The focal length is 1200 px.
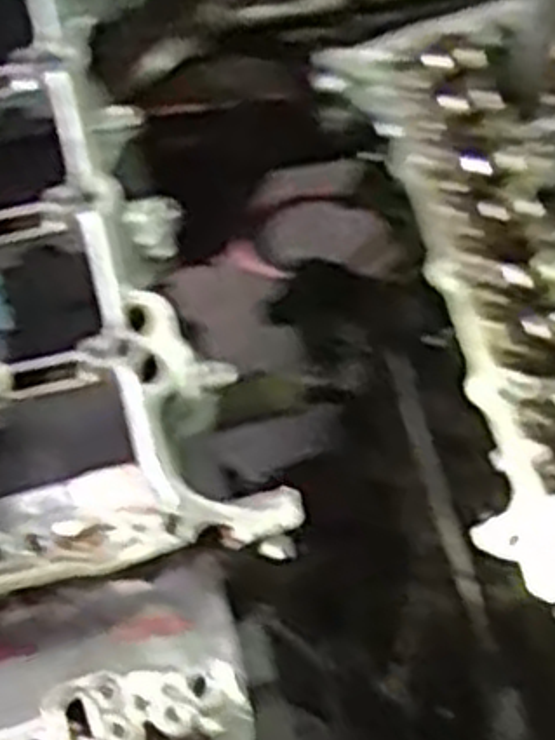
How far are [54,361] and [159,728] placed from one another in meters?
0.17

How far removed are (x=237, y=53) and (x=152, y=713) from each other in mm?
630

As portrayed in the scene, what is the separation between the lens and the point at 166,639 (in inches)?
20.93

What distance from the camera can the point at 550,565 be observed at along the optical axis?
65.9 centimetres

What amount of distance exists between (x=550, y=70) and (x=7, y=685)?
1.668ft

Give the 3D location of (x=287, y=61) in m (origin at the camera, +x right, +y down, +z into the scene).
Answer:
(0.006, -0.243, 1.019)

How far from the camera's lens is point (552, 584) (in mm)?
658

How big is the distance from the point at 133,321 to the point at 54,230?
0.07 meters

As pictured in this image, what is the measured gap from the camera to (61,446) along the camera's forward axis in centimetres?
59.2

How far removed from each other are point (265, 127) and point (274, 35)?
0.14 metres

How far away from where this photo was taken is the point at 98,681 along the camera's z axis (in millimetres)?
485

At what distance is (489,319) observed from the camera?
73.0 centimetres

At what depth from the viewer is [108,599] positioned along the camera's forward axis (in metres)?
0.54

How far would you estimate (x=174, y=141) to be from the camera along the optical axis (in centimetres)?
107.9

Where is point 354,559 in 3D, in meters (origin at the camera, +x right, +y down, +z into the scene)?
(0.073, 0.182, 1.145)

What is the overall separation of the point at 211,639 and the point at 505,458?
25.3 centimetres

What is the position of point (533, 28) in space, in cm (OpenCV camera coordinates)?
(15.5, -20.5, 80.0)

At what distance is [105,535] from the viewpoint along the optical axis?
1.650 feet
